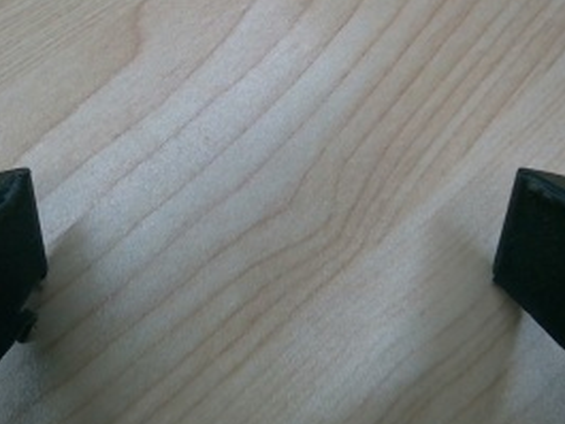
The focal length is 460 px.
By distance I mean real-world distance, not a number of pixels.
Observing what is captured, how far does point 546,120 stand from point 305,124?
0.189 ft

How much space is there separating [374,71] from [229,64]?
0.117 ft

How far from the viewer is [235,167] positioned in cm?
10.3

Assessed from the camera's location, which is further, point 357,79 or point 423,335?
point 357,79

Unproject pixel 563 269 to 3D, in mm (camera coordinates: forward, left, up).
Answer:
(76, -43, -9)

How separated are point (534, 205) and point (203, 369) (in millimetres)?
65

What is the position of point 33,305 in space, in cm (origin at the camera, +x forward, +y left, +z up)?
(8.8, 5.0, -1.9)

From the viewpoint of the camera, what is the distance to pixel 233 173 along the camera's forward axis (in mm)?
102

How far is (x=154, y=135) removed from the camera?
0.104 metres

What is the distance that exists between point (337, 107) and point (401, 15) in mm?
34

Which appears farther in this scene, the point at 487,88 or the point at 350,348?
the point at 487,88

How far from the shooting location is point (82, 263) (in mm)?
92

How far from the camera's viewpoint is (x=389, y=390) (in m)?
0.090

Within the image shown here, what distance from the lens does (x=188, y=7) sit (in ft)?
0.386

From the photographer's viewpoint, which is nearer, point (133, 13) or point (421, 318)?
point (421, 318)

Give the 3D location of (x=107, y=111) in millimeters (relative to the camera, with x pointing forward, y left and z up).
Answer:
(104, 41, 24)

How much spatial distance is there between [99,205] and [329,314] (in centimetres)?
5.3

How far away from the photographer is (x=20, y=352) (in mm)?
84

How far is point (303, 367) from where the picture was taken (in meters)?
0.089

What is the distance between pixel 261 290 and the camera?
3.69 inches
